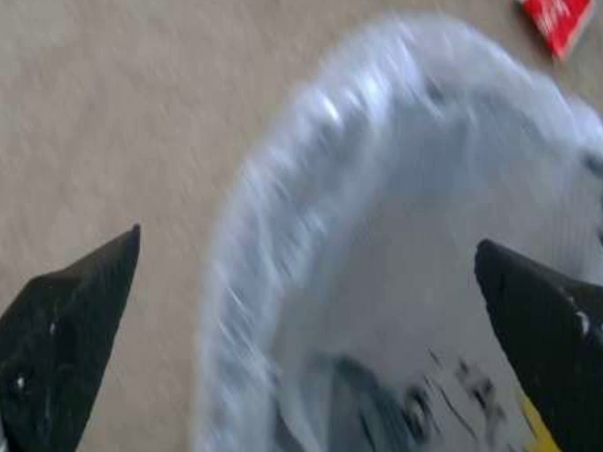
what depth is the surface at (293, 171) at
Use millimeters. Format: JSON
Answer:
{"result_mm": 171}
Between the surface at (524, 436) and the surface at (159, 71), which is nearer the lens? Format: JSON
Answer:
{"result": "surface at (524, 436)"}
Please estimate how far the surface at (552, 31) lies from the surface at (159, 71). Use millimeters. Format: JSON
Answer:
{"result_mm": 556}
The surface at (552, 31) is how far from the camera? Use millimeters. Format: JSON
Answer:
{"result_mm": 661}
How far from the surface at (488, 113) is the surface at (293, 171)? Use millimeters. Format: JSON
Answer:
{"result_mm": 111}
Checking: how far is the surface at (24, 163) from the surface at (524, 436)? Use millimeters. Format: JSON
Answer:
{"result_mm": 474}
